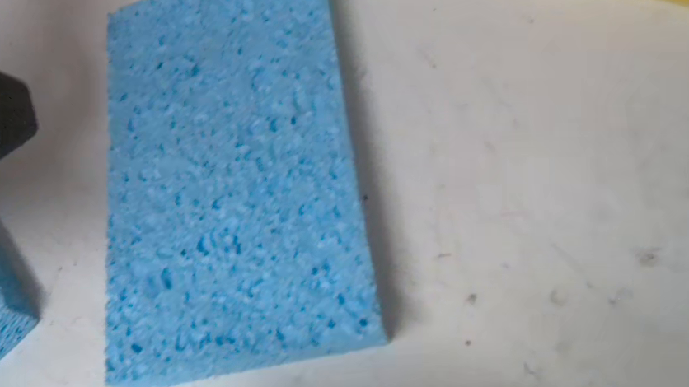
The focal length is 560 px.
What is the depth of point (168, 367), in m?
0.144
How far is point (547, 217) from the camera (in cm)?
14.2
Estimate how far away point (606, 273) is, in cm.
13.4
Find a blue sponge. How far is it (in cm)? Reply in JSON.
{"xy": [238, 233], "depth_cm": 15.0}
